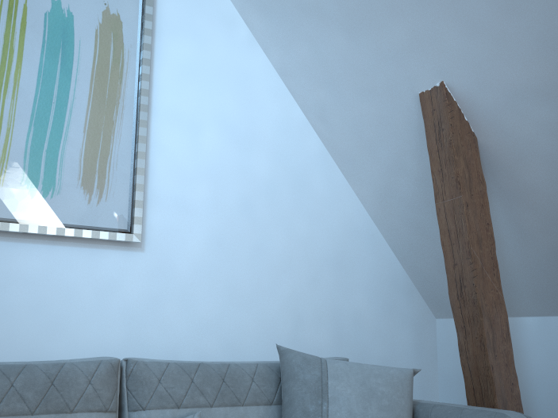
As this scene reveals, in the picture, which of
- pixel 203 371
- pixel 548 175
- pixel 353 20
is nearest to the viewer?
pixel 203 371

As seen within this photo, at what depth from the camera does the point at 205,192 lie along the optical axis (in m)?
3.24

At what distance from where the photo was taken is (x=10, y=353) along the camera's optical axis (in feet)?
8.83

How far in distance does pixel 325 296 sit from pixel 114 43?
157 cm

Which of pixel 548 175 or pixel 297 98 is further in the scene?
pixel 297 98

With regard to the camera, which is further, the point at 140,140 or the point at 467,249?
the point at 140,140

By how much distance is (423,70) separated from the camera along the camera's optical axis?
9.56 ft

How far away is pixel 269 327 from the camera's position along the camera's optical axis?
331 cm

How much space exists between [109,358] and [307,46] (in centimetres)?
174

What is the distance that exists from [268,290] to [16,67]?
149cm

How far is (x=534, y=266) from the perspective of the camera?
315 centimetres

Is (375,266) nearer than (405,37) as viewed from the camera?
No

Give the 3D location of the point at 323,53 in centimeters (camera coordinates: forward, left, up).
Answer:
(325, -21, 72)

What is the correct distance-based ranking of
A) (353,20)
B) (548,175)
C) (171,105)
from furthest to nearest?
1. (171,105)
2. (353,20)
3. (548,175)

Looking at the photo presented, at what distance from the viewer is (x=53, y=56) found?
2.91 metres

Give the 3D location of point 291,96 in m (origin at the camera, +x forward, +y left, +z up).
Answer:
(3.58, -0.06, 0.58)

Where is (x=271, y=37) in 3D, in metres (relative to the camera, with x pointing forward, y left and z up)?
(3.43, 0.04, 0.84)

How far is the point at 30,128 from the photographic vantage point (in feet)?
9.25

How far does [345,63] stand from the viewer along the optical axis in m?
3.19

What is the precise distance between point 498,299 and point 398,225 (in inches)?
34.0

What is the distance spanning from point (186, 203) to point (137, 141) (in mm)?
358

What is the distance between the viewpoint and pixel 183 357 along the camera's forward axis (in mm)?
3064

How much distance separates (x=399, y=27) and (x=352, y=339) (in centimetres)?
156
